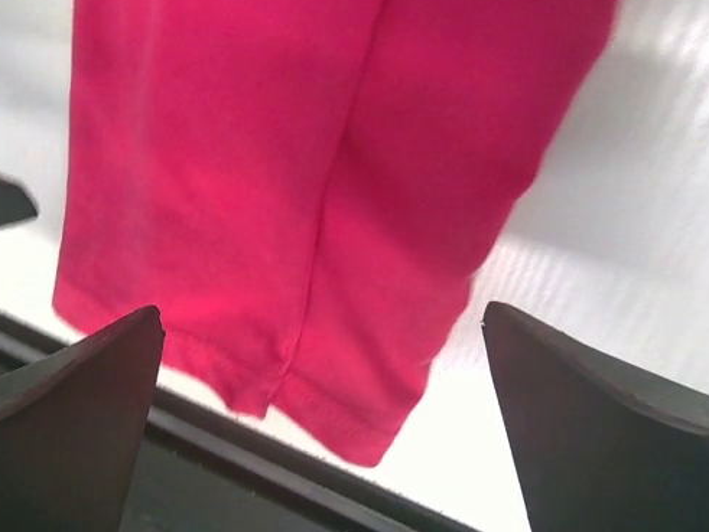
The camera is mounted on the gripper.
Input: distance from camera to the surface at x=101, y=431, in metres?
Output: Around 0.11 metres
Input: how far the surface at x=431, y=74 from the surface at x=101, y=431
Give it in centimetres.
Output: Around 13 centimetres
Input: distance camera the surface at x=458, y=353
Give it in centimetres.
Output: Around 22 centimetres
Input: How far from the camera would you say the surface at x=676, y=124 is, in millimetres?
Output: Around 166 millimetres
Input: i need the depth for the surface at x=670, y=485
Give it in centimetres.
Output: Around 7 centimetres
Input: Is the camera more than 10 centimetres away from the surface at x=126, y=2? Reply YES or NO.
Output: YES
